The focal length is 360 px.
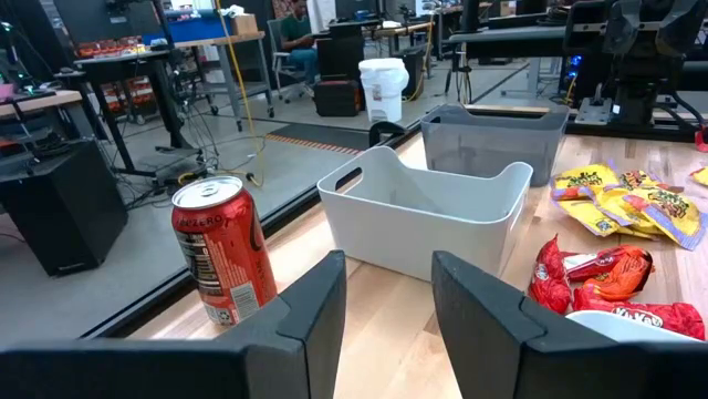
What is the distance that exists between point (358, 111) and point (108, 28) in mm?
2508

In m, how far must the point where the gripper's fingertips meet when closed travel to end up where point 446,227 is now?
0.196

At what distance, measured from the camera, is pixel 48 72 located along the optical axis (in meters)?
2.429

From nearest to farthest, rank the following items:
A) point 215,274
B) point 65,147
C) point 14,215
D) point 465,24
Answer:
1. point 215,274
2. point 465,24
3. point 14,215
4. point 65,147

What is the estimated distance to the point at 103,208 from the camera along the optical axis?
7.078 ft

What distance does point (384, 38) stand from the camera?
188.42 inches

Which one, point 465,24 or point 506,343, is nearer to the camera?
point 506,343

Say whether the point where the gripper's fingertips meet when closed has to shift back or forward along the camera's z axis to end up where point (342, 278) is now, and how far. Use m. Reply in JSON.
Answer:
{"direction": "back", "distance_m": 0.021}

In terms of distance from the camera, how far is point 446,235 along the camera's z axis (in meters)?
0.299

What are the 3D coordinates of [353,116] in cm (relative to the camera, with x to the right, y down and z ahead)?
(-4.3, -100.6, 421.6)

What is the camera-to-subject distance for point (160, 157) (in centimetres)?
330.6

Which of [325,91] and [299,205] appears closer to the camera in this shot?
[299,205]

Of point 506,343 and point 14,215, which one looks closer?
point 506,343

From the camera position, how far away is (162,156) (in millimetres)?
3333

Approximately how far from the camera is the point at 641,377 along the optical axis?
3.7 centimetres

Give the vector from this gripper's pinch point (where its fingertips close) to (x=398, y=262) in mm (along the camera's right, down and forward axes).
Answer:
(30, 39, 240)

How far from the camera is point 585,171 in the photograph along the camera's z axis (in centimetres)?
47.8

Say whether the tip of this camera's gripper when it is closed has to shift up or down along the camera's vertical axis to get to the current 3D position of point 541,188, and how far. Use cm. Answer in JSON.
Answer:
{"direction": "up", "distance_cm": 3.8}

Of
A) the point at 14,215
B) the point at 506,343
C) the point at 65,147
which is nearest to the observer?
the point at 506,343

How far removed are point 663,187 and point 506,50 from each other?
720 millimetres

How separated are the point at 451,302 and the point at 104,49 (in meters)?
3.351

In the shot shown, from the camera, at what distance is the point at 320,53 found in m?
4.414

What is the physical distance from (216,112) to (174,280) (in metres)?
5.008

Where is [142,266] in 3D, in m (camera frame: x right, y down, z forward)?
(-1.177, 0.349, 1.948)

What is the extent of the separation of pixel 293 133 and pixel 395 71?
1250 millimetres

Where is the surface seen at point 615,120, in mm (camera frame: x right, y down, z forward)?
(453, -144, 621)

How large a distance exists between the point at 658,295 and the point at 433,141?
325 millimetres
